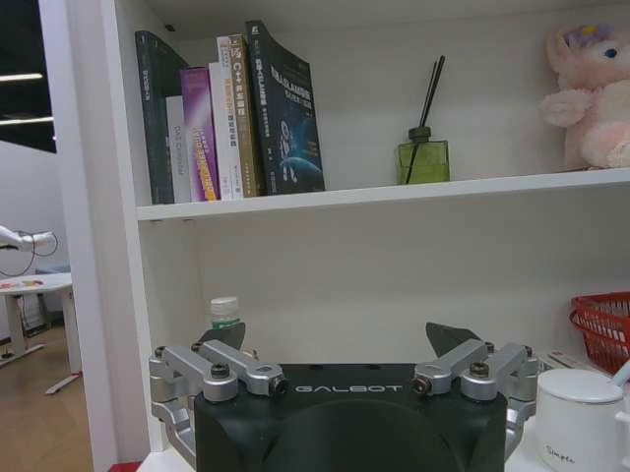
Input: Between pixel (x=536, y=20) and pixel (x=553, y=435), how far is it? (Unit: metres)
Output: My estimate is 0.713 metres.
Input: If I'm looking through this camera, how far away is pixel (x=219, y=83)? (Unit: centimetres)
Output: That's 56.5 centimetres.
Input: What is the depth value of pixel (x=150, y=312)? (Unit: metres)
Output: That's 0.536 metres.
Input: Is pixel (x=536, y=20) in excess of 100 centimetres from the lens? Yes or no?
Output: No.
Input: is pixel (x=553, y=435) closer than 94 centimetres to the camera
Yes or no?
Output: Yes.
